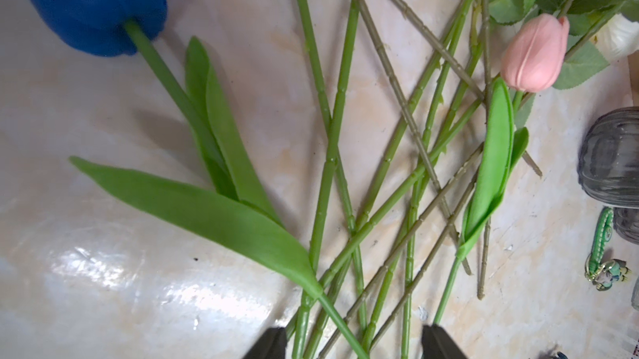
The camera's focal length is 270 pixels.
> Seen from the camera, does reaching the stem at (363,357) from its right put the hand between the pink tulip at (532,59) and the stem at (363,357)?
yes
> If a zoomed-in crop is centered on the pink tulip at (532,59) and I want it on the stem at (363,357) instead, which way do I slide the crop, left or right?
left
